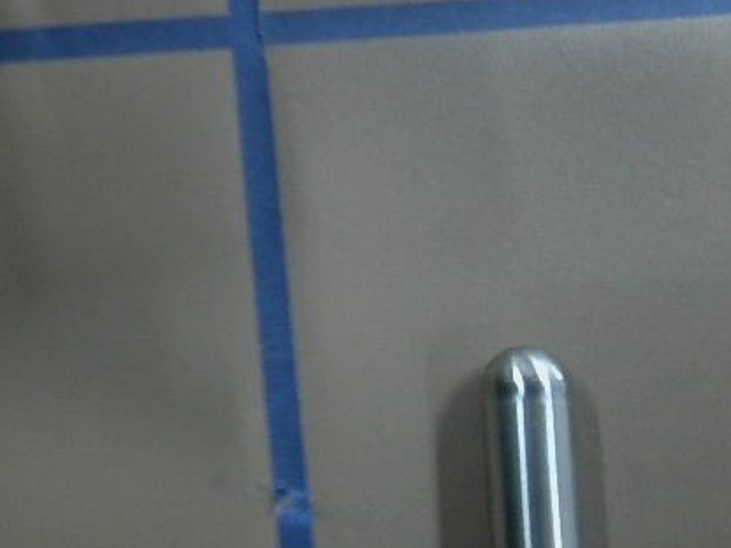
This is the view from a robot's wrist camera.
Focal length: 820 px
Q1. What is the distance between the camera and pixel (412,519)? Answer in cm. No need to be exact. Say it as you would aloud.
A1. twenty-three centimetres

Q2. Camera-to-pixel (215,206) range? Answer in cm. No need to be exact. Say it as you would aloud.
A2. twenty-three centimetres

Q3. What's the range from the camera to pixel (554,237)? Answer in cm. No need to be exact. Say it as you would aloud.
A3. twenty-four centimetres

